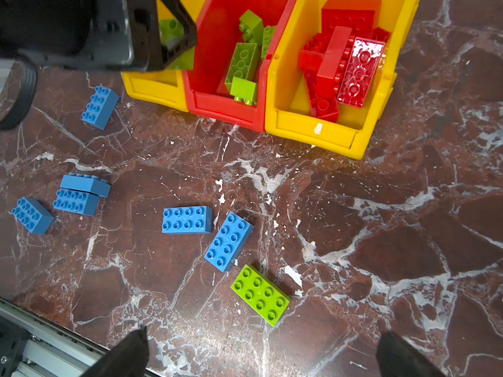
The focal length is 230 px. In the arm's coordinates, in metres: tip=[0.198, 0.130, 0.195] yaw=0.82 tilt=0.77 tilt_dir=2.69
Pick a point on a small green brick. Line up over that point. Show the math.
Small green brick: at (259, 293)
Spot straight below the gripper: (301, 297)
Offset right in the image ≈ -0.044 m
Offset up in the image ≈ 0.004 m
Image right, in the arm's axes = (cos(yaw), sin(yaw)) = (cos(0.82), sin(0.82)) = (0.682, 0.731)
Image up, in the arm's axes = (-sin(yaw), cos(yaw)) = (-0.731, 0.682)
Move = offset right × image right + offset up × image up = -0.044 × (0.682, 0.731) + 0.004 × (-0.731, 0.682) = (-0.033, -0.029) m
Goal = tip + move = (0.198, 0.130) + (-0.033, -0.029) = (0.165, 0.101) m
Distance to move = √((-0.033)² + (-0.029)²) = 0.044 m
Already lined up (within 0.02 m)? 0.044 ≥ 0.02, so no
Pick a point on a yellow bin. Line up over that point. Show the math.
Yellow bin: at (343, 137)
Spot straight below the gripper: (301, 297)
Offset right in the image ≈ 0.057 m
Offset up in the image ≈ 0.160 m
Image right, in the arm's axes = (cos(yaw), sin(yaw)) = (cos(0.82), sin(0.82)) = (0.682, 0.731)
Image up, in the arm's axes = (-sin(yaw), cos(yaw)) = (-0.731, 0.682)
Move = offset right × image right + offset up × image up = 0.057 × (0.682, 0.731) + 0.160 × (-0.731, 0.682) = (-0.078, 0.151) m
Goal = tip + move = (0.198, 0.130) + (-0.078, 0.151) = (0.120, 0.281) m
Distance to move = √((-0.078)² + 0.151²) = 0.170 m
Already lined up (within 0.02 m)? 0.170 ≥ 0.02, so no
